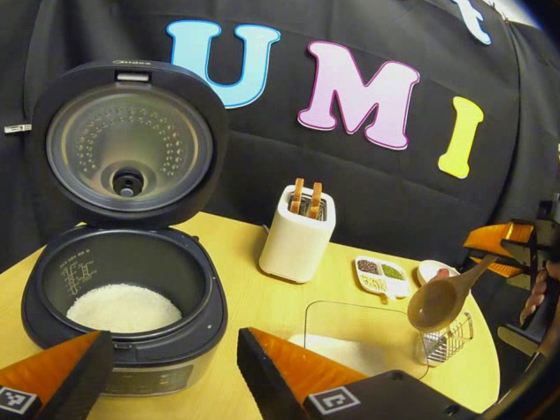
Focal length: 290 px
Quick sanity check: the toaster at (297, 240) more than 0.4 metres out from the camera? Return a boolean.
True
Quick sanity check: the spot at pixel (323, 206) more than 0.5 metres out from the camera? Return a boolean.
True
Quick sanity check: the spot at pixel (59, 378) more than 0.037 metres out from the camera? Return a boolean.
True
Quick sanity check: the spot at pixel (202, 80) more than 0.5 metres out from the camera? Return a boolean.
False
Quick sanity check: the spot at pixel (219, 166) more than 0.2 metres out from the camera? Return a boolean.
True
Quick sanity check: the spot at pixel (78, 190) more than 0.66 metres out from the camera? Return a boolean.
False
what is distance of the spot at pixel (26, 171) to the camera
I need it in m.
Around 0.695 metres
